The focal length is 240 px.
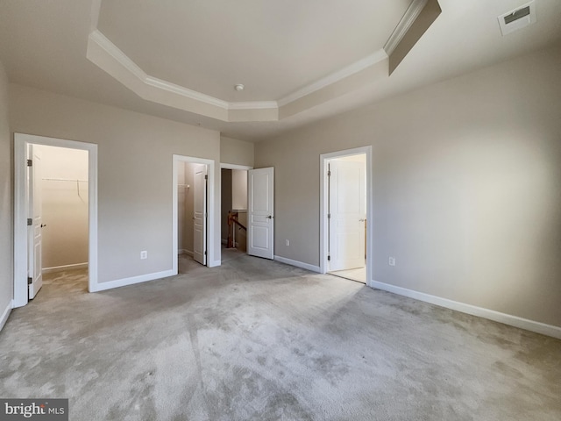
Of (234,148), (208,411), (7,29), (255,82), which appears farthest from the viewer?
(234,148)

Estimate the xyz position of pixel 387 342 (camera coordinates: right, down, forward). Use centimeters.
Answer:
(99, 122, 219)

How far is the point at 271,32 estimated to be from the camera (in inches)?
93.6

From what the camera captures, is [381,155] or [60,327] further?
[381,155]

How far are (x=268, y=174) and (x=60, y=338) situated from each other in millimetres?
4136

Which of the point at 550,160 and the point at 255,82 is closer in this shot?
the point at 550,160

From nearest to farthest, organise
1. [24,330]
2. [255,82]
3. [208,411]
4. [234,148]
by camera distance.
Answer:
1. [208,411]
2. [24,330]
3. [255,82]
4. [234,148]

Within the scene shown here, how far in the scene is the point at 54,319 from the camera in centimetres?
257

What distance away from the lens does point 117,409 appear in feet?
4.75

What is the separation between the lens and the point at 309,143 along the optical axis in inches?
179

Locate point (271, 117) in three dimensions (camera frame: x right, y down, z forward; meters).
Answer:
(-0.16, -1.63, 4.14)

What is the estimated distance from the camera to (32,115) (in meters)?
2.97

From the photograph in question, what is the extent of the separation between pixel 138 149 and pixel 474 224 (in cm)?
477

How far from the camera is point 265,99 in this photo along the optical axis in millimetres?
4004

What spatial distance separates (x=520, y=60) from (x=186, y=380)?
4.19 m

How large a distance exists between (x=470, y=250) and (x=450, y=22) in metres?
2.30

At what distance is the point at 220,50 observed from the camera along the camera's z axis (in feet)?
8.74

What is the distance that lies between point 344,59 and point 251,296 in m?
3.26

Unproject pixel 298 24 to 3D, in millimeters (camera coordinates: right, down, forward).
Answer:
(173, -1788, 2287)

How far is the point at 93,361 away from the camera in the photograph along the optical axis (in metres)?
1.89

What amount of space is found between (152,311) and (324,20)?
141 inches

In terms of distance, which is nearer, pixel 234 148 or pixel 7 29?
pixel 7 29

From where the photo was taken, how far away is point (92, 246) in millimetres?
3402
